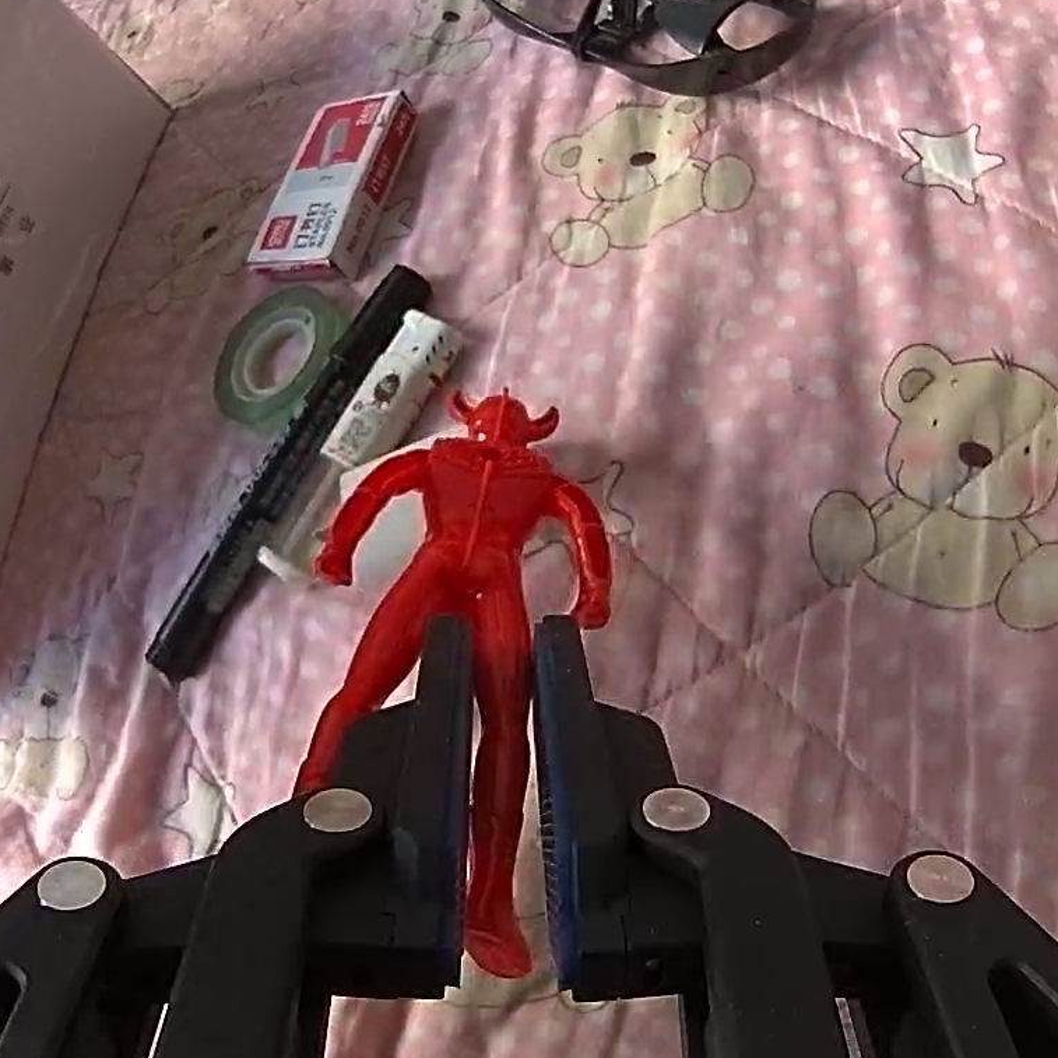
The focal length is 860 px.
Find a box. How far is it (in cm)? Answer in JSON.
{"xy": [326, 207], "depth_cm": 26.9}
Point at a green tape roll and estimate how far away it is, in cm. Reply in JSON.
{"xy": [294, 327], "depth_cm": 26.6}
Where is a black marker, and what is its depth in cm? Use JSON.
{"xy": [193, 624], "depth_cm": 22.5}
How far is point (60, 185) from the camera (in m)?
0.33
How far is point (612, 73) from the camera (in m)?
0.26
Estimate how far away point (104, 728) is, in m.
0.23
